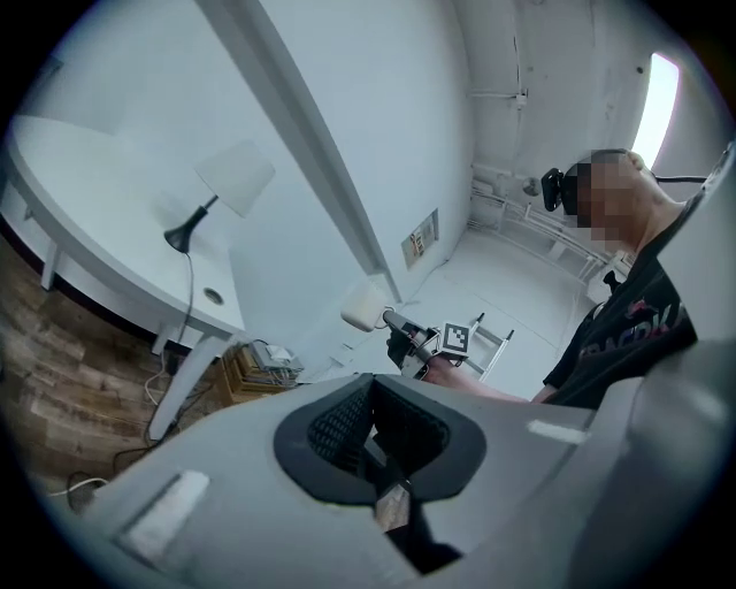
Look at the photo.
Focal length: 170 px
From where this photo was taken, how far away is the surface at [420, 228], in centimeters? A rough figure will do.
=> It's about 154 centimeters away.
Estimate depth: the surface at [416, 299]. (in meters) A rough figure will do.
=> Estimated at 2.04 meters.
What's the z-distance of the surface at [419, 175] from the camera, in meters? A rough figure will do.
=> I'd estimate 1.11 meters.
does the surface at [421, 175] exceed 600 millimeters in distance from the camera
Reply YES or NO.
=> YES
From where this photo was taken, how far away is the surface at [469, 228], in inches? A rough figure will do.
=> It's roughly 90 inches from the lens.
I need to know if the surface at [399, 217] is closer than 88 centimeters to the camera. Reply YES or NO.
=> NO
